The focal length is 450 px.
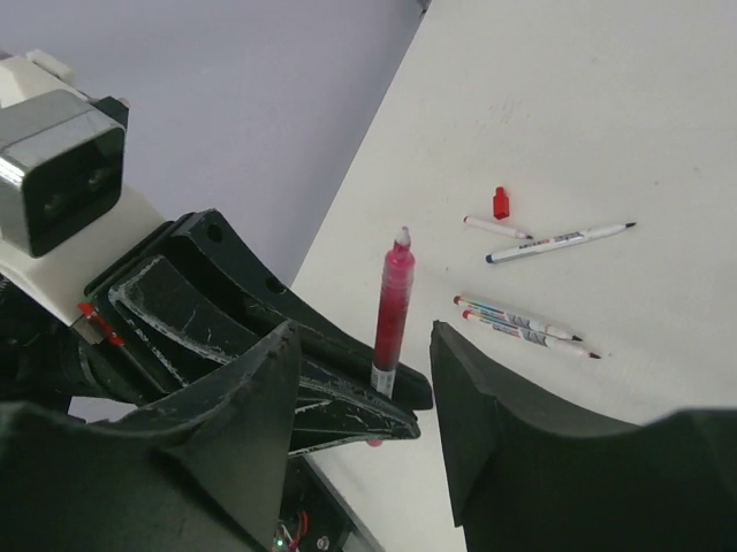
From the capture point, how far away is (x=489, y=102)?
53.6 cm

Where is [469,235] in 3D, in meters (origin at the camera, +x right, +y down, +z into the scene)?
(0.107, -0.048, 0.485)

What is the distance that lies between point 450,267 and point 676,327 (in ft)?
0.728

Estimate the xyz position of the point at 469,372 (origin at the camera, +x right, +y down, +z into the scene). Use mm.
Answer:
(22, 20, 99)

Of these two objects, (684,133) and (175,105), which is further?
(175,105)

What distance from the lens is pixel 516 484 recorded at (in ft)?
0.213

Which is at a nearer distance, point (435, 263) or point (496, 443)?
point (496, 443)

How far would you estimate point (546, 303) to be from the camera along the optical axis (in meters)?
0.392

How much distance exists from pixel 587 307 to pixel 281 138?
55.0 centimetres

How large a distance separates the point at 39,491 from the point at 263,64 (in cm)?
74.5

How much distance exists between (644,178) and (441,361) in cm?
33.4

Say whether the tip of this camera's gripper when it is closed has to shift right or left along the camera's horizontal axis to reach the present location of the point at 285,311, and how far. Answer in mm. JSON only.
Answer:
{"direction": "left", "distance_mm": 34}

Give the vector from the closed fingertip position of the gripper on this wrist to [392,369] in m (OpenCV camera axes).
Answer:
(0.010, 0.016, 0.018)

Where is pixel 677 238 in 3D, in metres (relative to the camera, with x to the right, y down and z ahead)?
(0.231, -0.030, 0.334)

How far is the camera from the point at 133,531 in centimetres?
5.1

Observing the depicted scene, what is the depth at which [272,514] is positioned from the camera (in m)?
0.108

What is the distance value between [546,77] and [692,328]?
31.4cm

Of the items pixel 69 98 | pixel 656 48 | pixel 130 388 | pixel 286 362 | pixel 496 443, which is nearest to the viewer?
pixel 496 443

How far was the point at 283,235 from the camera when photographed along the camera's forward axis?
781mm

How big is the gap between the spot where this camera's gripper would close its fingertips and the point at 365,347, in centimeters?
4.0

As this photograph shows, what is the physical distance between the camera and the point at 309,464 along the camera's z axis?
538 mm

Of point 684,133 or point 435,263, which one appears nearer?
point 684,133

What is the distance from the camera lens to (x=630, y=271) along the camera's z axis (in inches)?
13.78

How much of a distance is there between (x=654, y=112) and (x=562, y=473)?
17.03 inches

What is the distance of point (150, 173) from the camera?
63.8 centimetres

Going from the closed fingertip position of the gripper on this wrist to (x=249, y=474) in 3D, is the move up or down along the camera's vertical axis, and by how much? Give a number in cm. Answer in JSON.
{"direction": "down", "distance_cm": 2.0}

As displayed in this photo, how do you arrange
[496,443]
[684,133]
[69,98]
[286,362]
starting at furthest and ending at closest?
1. [684,133]
2. [69,98]
3. [286,362]
4. [496,443]
